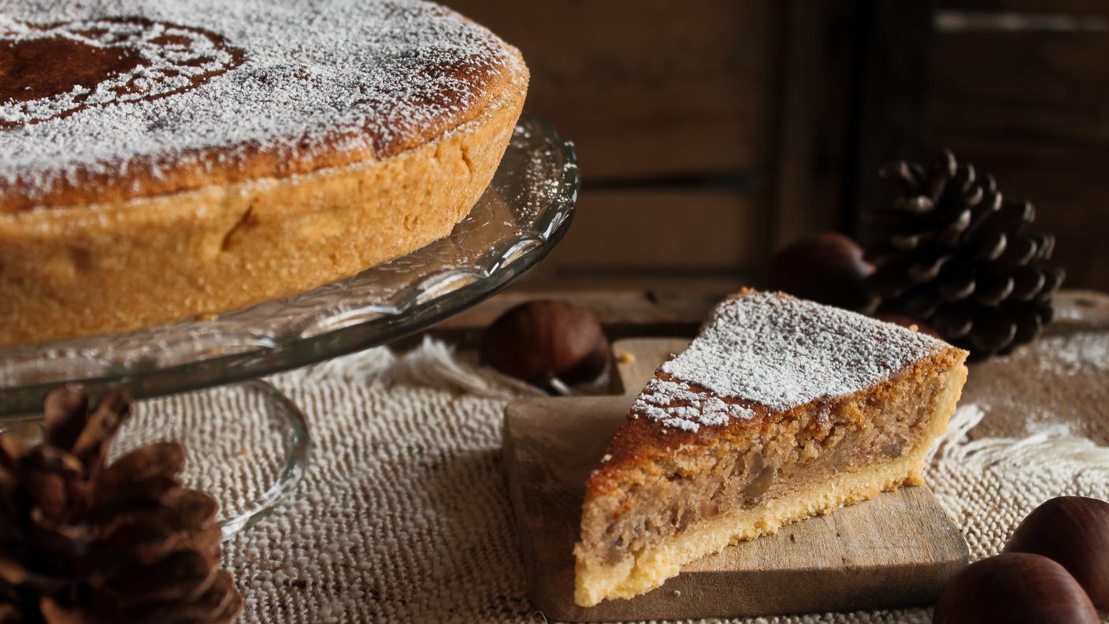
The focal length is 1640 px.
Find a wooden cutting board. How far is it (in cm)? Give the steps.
Position in the image: (733, 575)
Endpoints: (507, 475), (943, 582)
Size in the image = √((943 - 507)² + (582 - 475)²) = 449 px
Real size ≈ 10.1 cm
Depth = focal length × real size / size in the image = 1640 × 10.1 / 449 = 36.9 cm
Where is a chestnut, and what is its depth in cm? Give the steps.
Position in the image: (1014, 593)
Endpoints: (940, 593), (1084, 593)
Size in the image = 1084 - 940 = 144 px
Real size ≈ 2.9 cm
Depth = focal length × real size / size in the image = 1640 × 2.9 / 144 = 33.0 cm
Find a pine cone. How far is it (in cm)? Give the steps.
Position in the image: (959, 257)
Endpoints: (880, 174), (1037, 334)
Size in the image = √((1037 - 880)² + (334 - 174)²) = 224 px
Real size ≈ 6.5 cm
Depth = focal length × real size / size in the image = 1640 × 6.5 / 224 = 47.6 cm
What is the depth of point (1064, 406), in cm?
45.9
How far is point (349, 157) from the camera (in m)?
0.342
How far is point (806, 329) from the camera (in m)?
0.402
